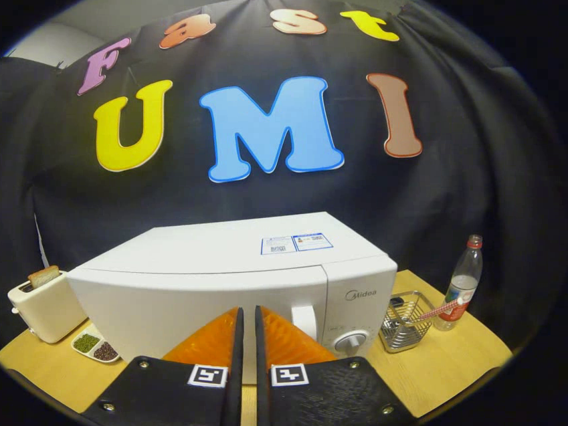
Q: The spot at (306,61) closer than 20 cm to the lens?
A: no
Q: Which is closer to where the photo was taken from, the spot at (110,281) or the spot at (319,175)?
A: the spot at (110,281)
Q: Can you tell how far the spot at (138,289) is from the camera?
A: around 15.5 cm
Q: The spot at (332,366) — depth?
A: around 6.4 cm
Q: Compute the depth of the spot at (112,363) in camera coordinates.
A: around 22.2 cm
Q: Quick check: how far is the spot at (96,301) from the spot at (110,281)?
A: around 5.6 cm
